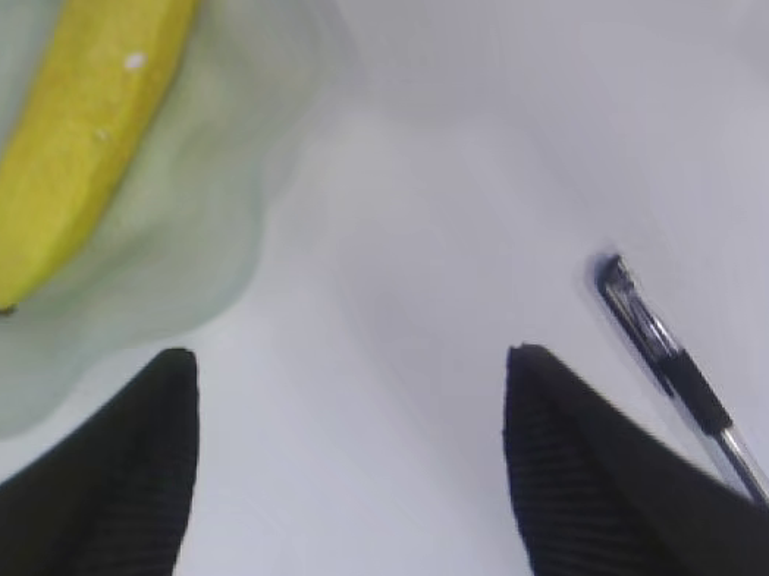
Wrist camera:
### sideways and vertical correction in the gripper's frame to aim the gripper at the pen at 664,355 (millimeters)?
The sideways and vertical offset from the gripper's axis to the pen at 664,355 is 107 millimeters right and 62 millimeters down.

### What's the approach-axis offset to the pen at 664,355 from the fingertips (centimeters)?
About 11.1 centimeters, forward only.

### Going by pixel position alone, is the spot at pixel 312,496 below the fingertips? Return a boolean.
True.

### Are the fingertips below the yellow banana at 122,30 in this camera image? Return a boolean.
True.

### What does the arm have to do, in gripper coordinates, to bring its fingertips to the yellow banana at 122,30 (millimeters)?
Shift 69 millimeters left, 44 millimeters up and 127 millimeters forward.

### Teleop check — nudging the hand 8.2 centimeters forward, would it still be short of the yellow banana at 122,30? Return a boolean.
true

